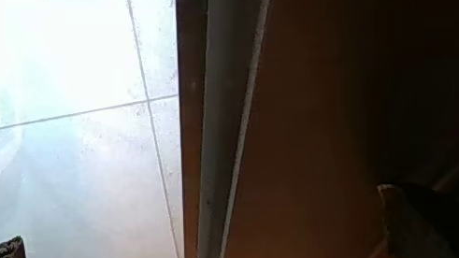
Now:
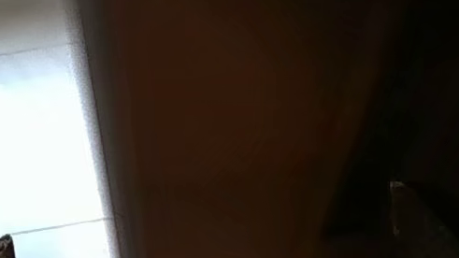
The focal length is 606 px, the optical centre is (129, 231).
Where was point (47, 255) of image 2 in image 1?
[67, 143]
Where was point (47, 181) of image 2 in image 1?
[64, 67]
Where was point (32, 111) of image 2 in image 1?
out of view
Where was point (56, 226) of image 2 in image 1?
[75, 114]
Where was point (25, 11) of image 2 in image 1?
out of view
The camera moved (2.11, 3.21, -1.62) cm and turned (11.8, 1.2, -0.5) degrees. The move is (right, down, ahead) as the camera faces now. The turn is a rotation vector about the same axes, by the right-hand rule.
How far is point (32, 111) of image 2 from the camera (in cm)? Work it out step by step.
In image 1: out of view, so can't triangulate
Depth by eye ≈ 168.1 cm
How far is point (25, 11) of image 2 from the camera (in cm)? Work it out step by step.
In image 1: out of view, so can't triangulate
Depth by eye ≈ 188.0 cm
